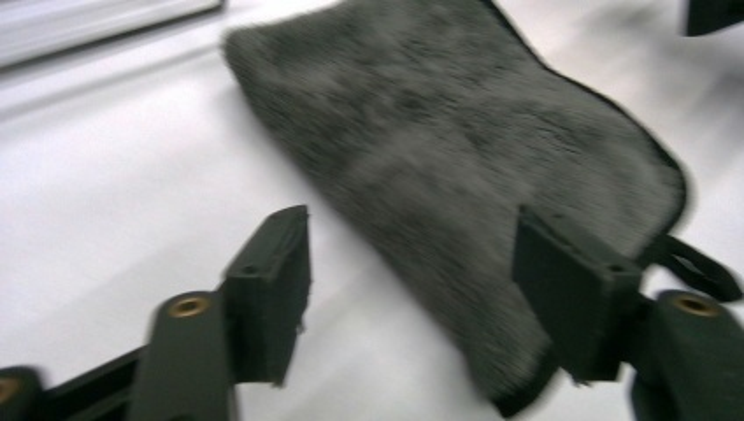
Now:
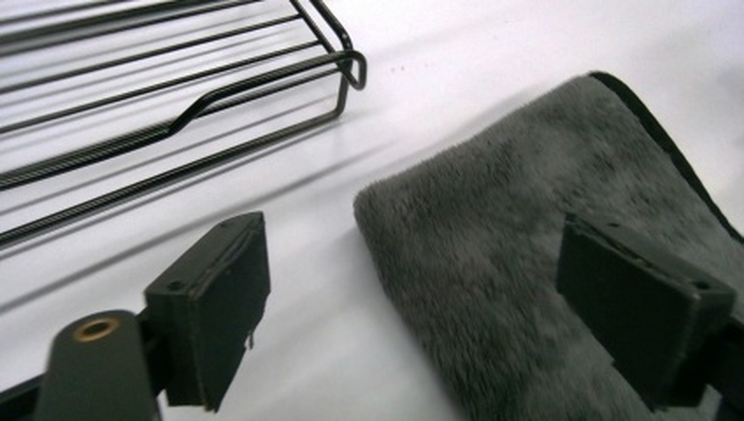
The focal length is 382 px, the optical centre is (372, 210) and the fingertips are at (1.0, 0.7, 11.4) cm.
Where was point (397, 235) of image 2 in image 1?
[257, 63]
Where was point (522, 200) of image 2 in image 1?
[366, 45]
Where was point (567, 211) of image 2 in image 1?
[405, 52]
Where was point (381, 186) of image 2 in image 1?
[242, 32]
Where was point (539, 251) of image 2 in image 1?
[378, 74]
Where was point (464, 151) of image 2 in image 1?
[317, 10]
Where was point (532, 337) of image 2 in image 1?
[365, 125]
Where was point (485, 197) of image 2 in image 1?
[333, 41]
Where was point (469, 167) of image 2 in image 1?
[321, 21]
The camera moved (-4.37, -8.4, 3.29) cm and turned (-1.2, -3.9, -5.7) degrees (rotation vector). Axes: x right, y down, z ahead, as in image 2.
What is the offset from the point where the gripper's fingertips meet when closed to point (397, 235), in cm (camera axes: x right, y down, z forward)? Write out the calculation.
Match in image 1: (257, 63)
Lens distortion: small
With the camera's turn undone = (257, 63) rotated by (1.2, 3.9, 5.7) degrees = (299, 47)
Disparity in y = 47 − 235 = -188 px
Pixels from centre = 47 − 210 = -163 px
Depth = (focal length × move down − pixels from centre × move ahead) / disparity = (382 × (-8.4) − (-163) × 3.29) / (-188) = (-3208.8 − (-536.27)) / (-188) = -2672.53 / (-188) = 14.2 cm
Right of the camera = (x − centre x) × depth / focal length = (397 − 372) × 14.2 / 382 = 0.9 cm
Down from the camera = (y − centre y) × depth / focal length = (235 − 210) × 14.2 / 382 = 0.9 cm
From the fingertips = (right, down, depth) − fingertips = (0.9, 0.9, 14.2) − (1.0, 0.7, 11.4) = (-0.1, 0.2, 2.8) cm
Between the fingers? no
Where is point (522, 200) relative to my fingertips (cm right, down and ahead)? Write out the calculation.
Match in image 1: (366, 45)
Lens distortion: small
With the camera's turn undone = (366, 45) rotated by (1.2, 3.9, 5.7) degrees = (409, 36)
Disparity in y = 36 − 200 = -164 px
Pixels from centre = 36 − 210 = -174 px
Depth = (focal length × move down − pixels from centre × move ahead) / disparity = (382 × (-8.4) − (-174) × 3.29) / (-164) = (-3208.8 − (-572.46)) / (-164) = -2636.34 / (-164) = 16.1 cm
Right of the camera = (x − centre x) × depth / focal length = (522 − 372) × 16.1 / 382 = 6.3 cm
Down from the camera = (y − centre y) × depth / focal length = (200 − 210) × 16.1 / 382 = -0.4 cm
From the fingertips = (right, down, depth) − fingertips = (6.3, -0.4, 16.1) − (1.0, 0.7, 11.4) = (5.3, -1.1, 4.7) cm
Between the fingers? no
